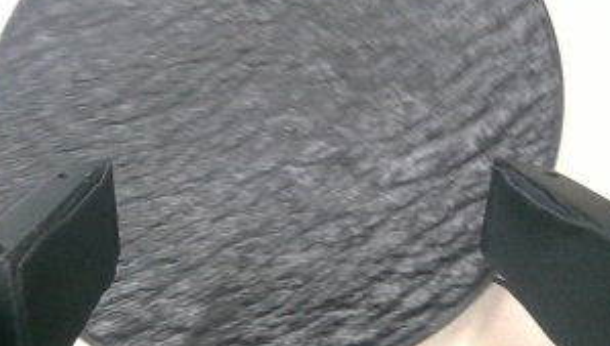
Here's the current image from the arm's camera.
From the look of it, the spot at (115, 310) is 15.9 cm from the camera.
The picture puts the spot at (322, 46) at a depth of 18.1 cm.
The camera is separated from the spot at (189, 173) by 17.0 cm.
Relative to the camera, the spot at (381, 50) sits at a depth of 17.9 cm.
